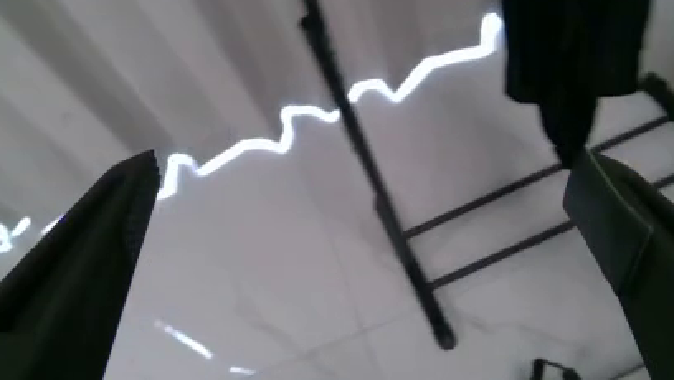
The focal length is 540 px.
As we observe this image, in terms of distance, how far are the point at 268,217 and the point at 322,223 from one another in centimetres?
15.3

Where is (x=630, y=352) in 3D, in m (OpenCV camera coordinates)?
(0.561, 0.312, 1.040)

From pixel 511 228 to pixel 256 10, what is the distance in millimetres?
774

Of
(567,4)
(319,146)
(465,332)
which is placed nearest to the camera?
(567,4)

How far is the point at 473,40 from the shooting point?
57.67 inches

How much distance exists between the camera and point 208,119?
56.01 inches

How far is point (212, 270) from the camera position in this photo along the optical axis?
4.505ft

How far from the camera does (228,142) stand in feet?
4.93

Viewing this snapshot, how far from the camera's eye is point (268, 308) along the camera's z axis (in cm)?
128.8

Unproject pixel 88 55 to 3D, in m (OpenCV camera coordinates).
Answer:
(-0.555, -0.301, 1.162)

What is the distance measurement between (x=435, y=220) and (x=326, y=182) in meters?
0.31

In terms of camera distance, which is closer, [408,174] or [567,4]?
[567,4]

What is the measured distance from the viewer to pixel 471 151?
4.481 feet

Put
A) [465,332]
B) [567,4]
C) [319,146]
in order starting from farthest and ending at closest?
[319,146] → [465,332] → [567,4]

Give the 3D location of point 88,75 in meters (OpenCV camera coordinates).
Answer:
(-0.571, -0.264, 1.195)

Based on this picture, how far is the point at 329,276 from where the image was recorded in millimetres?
1293

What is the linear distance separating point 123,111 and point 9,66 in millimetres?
270

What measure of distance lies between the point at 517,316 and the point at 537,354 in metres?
0.08

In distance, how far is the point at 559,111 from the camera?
0.81m

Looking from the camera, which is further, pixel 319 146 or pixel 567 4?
pixel 319 146

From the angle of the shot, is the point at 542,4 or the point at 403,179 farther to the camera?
the point at 403,179

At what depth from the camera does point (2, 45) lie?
106.4cm

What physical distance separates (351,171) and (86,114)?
0.67m
